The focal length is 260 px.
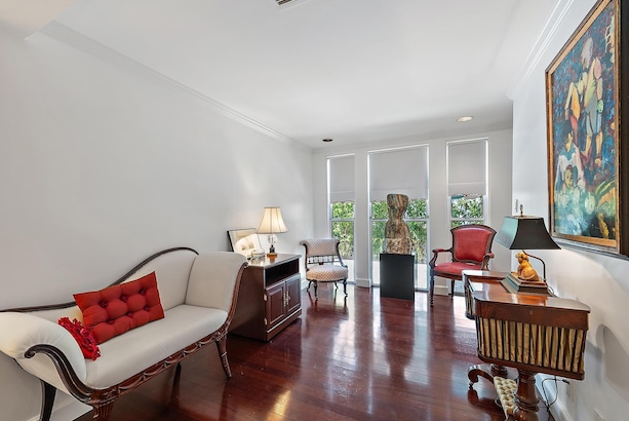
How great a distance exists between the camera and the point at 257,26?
5.94 ft

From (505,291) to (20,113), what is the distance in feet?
10.3

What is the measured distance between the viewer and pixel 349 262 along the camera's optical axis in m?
5.04

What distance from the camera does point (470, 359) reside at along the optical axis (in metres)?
2.36

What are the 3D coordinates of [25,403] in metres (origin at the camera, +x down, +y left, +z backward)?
(1.15, 1.72, -1.57)

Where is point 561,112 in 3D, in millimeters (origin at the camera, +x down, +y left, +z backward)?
(-602, -1521, -1633)

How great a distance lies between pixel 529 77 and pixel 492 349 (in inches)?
88.6

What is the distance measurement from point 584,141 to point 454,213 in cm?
303

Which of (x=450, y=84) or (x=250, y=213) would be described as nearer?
(x=450, y=84)

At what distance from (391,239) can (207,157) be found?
2.89 m

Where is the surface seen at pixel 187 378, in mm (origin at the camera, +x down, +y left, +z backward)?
(1374, 1041, -2160)

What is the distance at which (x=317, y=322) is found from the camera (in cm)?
320

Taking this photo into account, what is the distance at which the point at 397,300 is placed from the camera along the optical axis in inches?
155

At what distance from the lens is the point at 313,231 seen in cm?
521

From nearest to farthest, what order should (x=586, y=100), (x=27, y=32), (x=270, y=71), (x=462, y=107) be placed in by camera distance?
(x=586, y=100) → (x=27, y=32) → (x=270, y=71) → (x=462, y=107)

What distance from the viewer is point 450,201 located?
14.0ft

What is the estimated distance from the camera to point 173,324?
75.5 inches

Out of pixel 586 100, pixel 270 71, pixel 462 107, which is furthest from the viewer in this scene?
pixel 462 107

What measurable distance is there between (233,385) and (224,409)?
0.81 feet

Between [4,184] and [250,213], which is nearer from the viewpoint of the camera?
[4,184]

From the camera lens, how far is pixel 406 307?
12.0 feet

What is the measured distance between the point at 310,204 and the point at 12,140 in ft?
12.9
